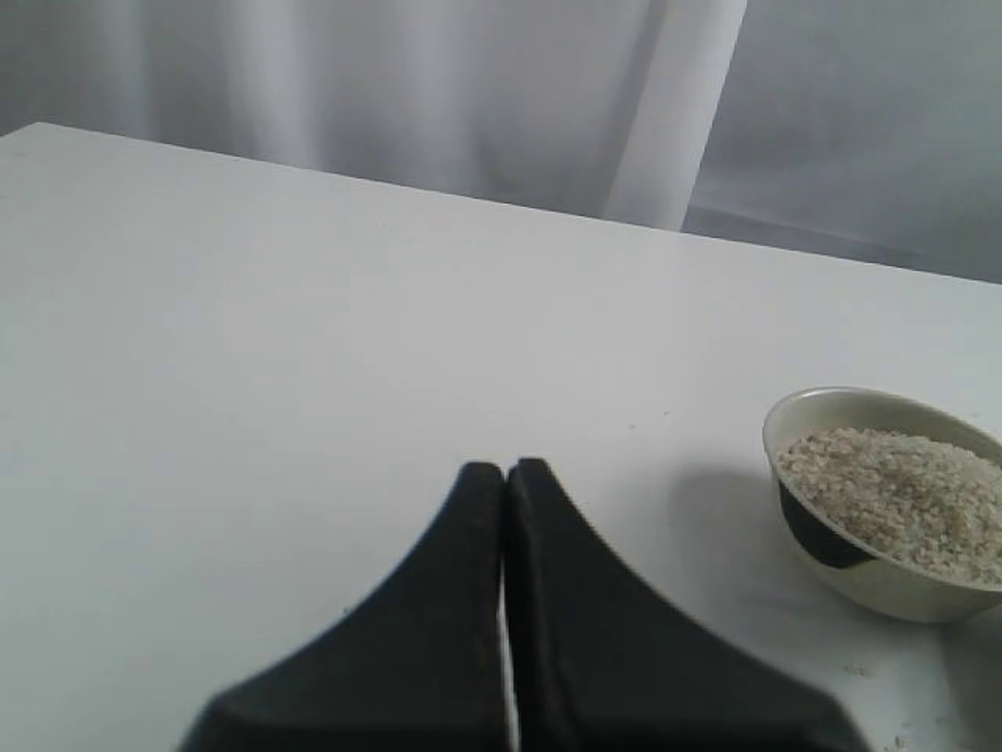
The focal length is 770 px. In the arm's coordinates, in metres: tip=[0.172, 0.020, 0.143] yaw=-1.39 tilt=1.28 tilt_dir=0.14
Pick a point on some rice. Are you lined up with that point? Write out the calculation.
Rice: at (916, 497)
Spot straight below the gripper: below the picture
Error right in the picture ≈ 0.200 m
Error up in the picture ≈ 0.152 m
Picture right, in the arm's axes = (cos(yaw), sin(yaw)) = (cos(-1.39), sin(-1.39)) = (0.180, -0.984)
Picture up, in the arm's axes = (-sin(yaw), cos(yaw)) = (0.984, 0.180)
Move = error right × picture right + error up × picture up = 0.200 × (0.180, -0.984) + 0.152 × (0.984, 0.180) = (0.186, -0.169) m
Target = tip + move = (0.172, 0.020) + (0.186, -0.169) = (0.358, -0.149) m
Distance to move = √(0.186² + (-0.169)²) = 0.251 m
Lined up (within 0.02 m)? 0.251 ≥ 0.02, so no
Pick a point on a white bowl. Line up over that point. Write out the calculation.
White bowl: at (896, 588)
Spot straight below the gripper: below the picture
Error right in the picture ≈ 0.170 m
Error up in the picture ≈ 0.104 m
Picture right, in the arm's axes = (cos(yaw), sin(yaw)) = (cos(-1.39), sin(-1.39)) = (0.180, -0.984)
Picture up, in the arm's axes = (-sin(yaw), cos(yaw)) = (0.984, 0.180)
Move = error right × picture right + error up × picture up = 0.170 × (0.180, -0.984) + 0.104 × (0.984, 0.180) = (0.133, -0.149) m
Target = tip + move = (0.172, 0.020) + (0.133, -0.149) = (0.305, -0.129) m
Distance to move = √(0.133² + (-0.149)²) = 0.200 m
Lined up before the move (within 0.02 m)? 0.200 ≥ 0.02, so no
